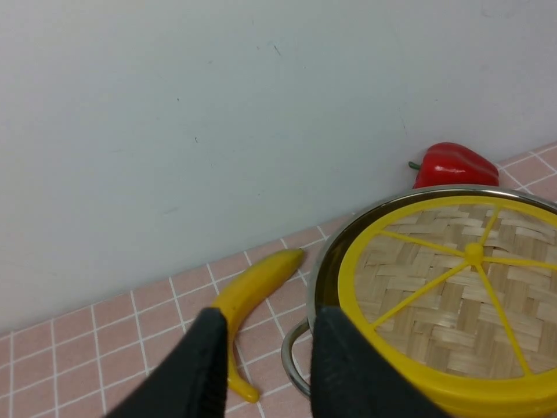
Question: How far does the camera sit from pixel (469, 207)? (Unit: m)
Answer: 0.488

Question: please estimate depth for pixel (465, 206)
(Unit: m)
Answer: 0.490

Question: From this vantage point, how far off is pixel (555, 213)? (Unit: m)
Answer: 0.506

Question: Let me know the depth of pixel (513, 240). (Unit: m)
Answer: 0.446

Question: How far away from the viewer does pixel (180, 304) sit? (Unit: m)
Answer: 0.581

